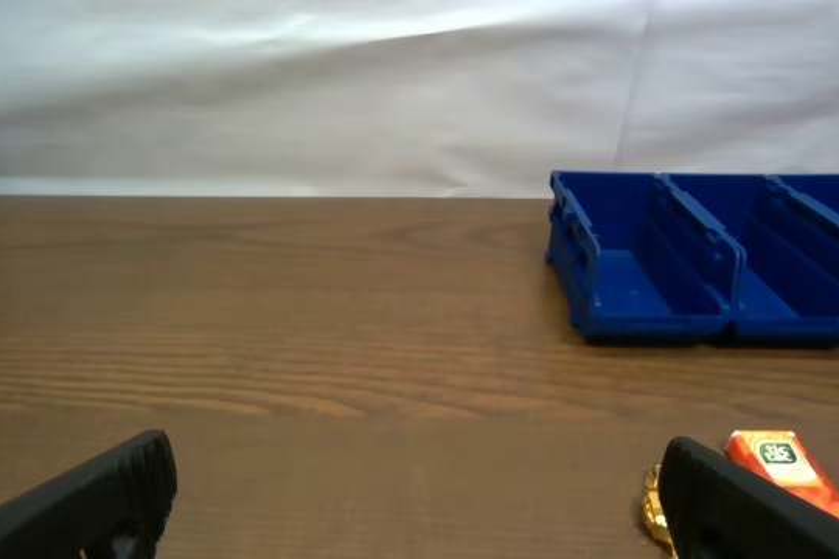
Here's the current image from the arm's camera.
Q1. State the distance between the gripper fingertips and the blue three-compartment tray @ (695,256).
A1. The fingertips are 36.5 cm from the blue three-compartment tray.

Q2. Align with the orange box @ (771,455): left or right?
A2. Right, I think.

Q3. What's the along-axis gap between the gripper tips and the orange box?
A3. 10.5 cm along the approach axis.

